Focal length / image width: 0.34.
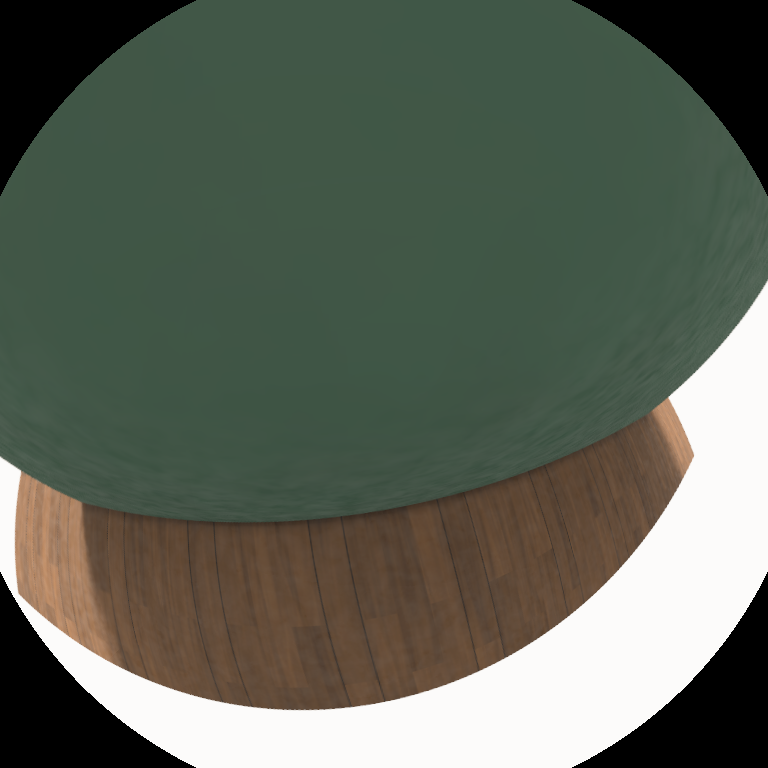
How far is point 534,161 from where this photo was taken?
54 mm

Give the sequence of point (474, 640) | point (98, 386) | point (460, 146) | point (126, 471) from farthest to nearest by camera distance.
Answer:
1. point (474, 640)
2. point (126, 471)
3. point (98, 386)
4. point (460, 146)

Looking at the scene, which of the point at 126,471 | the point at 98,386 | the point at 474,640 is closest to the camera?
the point at 98,386

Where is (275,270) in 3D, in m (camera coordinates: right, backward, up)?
(-0.037, -0.078, 0.039)

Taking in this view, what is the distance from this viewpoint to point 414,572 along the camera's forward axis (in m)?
0.603

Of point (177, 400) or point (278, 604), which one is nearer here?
point (177, 400)

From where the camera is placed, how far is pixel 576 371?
198 mm

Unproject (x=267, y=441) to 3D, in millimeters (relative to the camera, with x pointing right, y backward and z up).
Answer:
(-90, -183, -45)

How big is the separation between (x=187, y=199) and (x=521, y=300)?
0.472 ft

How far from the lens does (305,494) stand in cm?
35.6

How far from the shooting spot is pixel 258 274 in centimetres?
7.7

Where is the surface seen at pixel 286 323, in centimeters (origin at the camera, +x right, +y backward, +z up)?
(-4.0, -9.8, 2.5)

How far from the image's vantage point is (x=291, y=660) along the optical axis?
378 millimetres

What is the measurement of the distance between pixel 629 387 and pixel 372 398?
489mm

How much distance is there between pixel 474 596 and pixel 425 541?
0.256 metres

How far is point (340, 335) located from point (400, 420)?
0.103m

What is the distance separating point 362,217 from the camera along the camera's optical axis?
0.227 ft

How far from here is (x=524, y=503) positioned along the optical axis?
2.513 feet

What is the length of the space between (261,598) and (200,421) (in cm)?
69.8

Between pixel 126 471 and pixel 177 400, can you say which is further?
pixel 126 471

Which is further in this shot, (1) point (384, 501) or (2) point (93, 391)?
(1) point (384, 501)

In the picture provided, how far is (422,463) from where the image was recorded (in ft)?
1.048

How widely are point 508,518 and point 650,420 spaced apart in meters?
1.641
